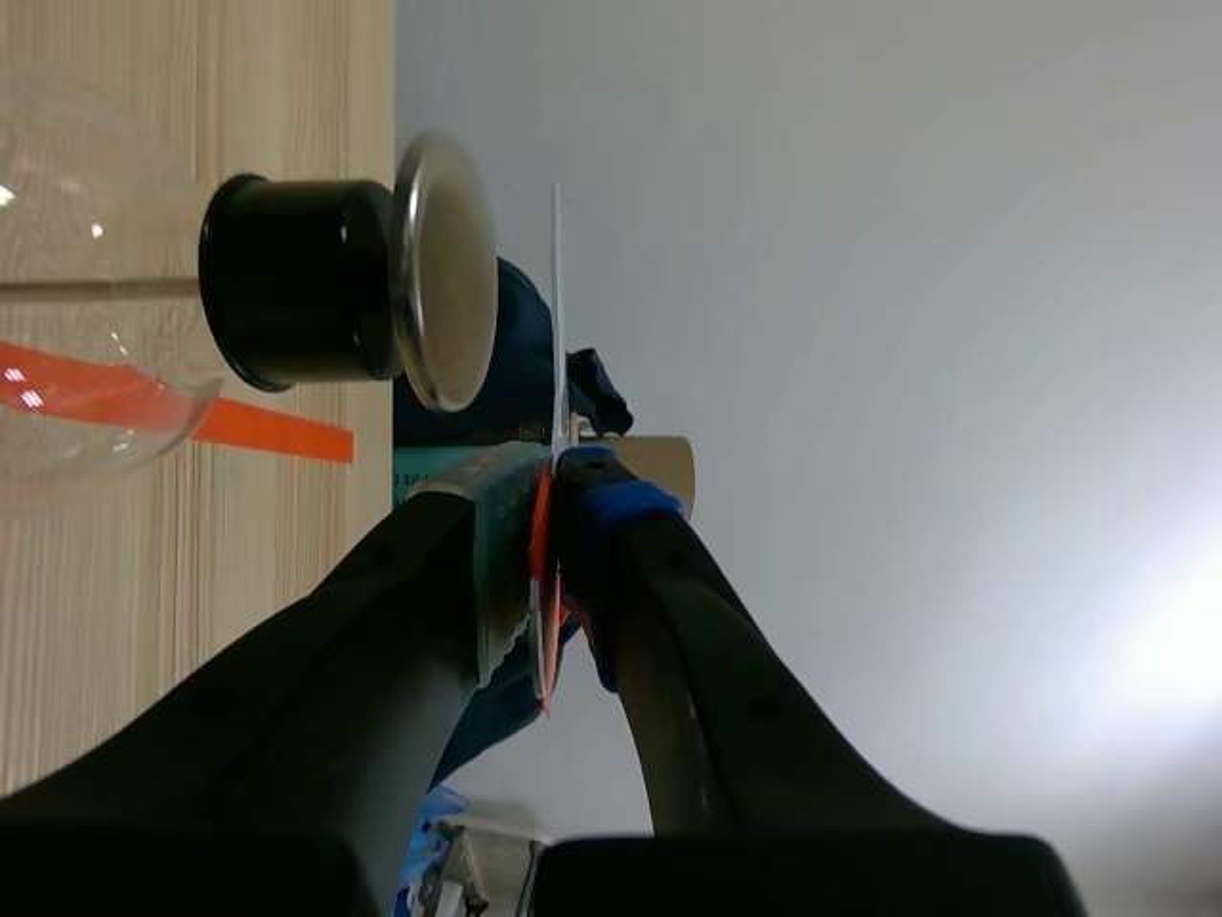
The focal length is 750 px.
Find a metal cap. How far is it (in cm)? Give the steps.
Location: (440, 253)
Opposite edges: (436, 134), (448, 408)
Span in pixels = √((448 − 436)² + (408 − 134)²) = 274 px
Real span ≈ 4.6 cm
Distance from the camera = focal length × real span / span in pixels = 750 × 4.6 / 274 = 12.6 cm
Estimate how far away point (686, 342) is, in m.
1.055
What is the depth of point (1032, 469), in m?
1.141
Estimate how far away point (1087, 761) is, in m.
1.652
